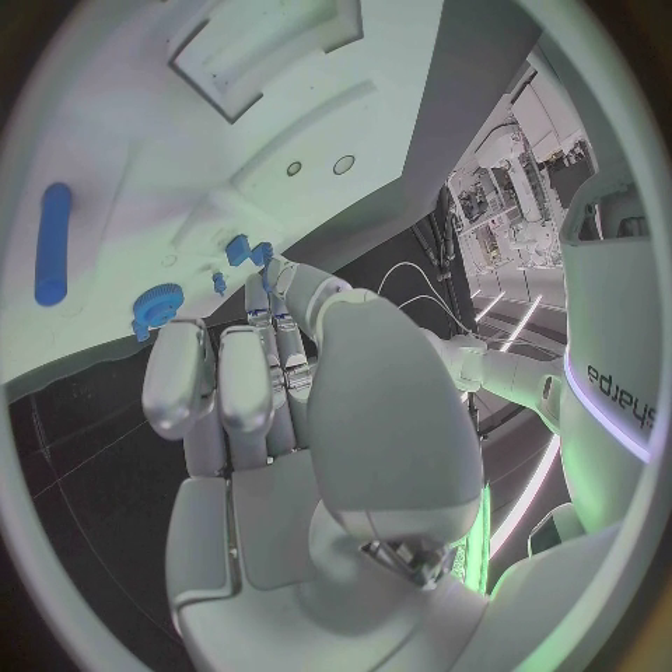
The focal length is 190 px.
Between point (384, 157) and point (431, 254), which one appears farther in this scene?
point (431, 254)

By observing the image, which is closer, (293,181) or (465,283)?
(293,181)

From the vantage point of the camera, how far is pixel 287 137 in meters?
0.096

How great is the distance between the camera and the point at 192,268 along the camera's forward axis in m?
0.168

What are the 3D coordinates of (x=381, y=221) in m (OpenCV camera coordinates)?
(0.119, -0.207, 0.390)

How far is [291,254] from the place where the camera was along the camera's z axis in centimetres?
30.2

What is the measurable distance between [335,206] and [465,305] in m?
1.314

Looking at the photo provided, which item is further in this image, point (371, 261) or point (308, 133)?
point (371, 261)

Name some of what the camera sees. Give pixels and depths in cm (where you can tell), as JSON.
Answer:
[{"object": "small blue pegs", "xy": [247, 255], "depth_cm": 17.4}, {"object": "blue cylinder", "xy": [53, 241]}]

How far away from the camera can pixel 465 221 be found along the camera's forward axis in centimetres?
226.4

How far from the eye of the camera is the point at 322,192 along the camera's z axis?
0.179m

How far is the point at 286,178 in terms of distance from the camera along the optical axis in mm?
132

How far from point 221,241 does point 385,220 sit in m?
0.365

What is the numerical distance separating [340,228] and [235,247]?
0.205 metres

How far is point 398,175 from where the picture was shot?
0.710 ft

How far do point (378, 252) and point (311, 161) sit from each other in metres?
0.544

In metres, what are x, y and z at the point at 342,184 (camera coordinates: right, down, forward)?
(0.014, -0.131, 0.179)

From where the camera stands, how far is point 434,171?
0.248m
